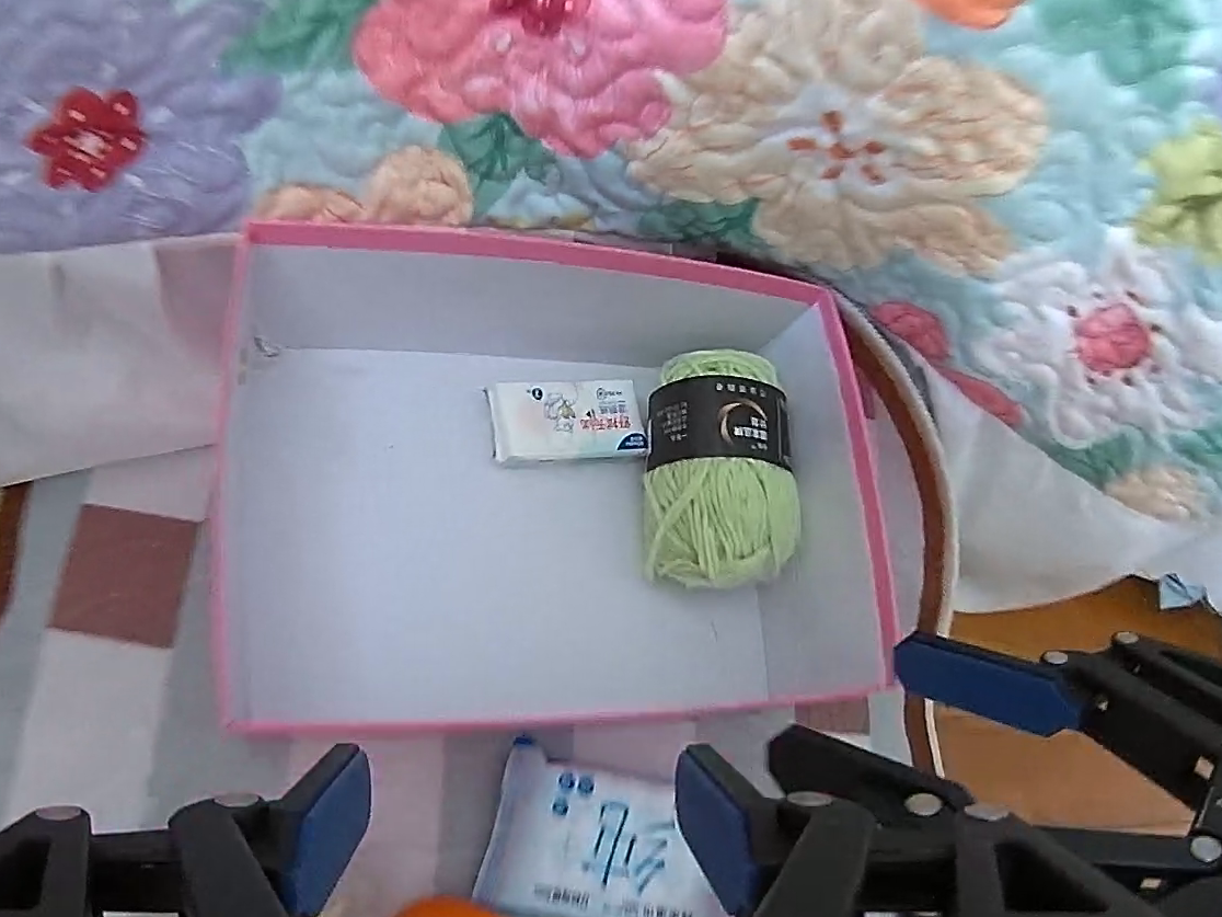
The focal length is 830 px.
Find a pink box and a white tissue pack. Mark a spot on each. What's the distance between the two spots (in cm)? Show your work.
Pink box: pixel (400, 580), depth ≈ 38.0 cm
White tissue pack: pixel (583, 846), depth ≈ 35.3 cm
Offset across the image ≈ 14.5 cm
Depth offset = 38.0 − 35.3 = 2.7 cm
Total distance = √(offset across the image² + depth offset²) = √(14.5² + 2.7²) = 14.7 cm
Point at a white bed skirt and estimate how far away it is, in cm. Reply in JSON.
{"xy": [54, 362], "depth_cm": 31.0}
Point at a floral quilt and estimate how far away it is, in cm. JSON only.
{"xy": [1082, 139], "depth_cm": 21.3}
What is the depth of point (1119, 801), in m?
0.50
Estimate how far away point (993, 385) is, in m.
0.35
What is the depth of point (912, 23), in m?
0.20
